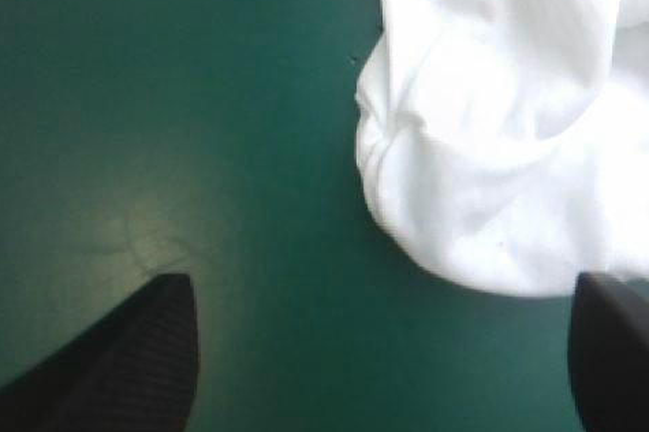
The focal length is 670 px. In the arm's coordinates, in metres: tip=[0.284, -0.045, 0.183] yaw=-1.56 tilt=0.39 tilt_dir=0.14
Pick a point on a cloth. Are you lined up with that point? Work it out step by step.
Cloth: pixel (592, 88)
Going straight down, the gripper lands at: (401, 254)
Offset right in the image ~ 0.058 m
Offset up in the image ~ 0.047 m
Image right, in the arm's axes = (cos(yaw), sin(yaw)) = (cos(-1.56), sin(-1.56)) = (0.011, -1.000)
Image up, in the arm's axes = (-sin(yaw), cos(yaw)) = (1.000, 0.011)
Move = offset right * image right + offset up * image up = 0.058 * (0.011, -1.000) + 0.047 * (1.000, 0.011) = (0.048, -0.057) m
New position = tip + move = (0.284, -0.045) + (0.048, -0.057) = (0.332, -0.102) m
Distance to move = sqrt(0.048**2 + (-0.057)**2) = 0.075 m
Lined up (within 0.02 m)? 0.075 >= 0.02, so no
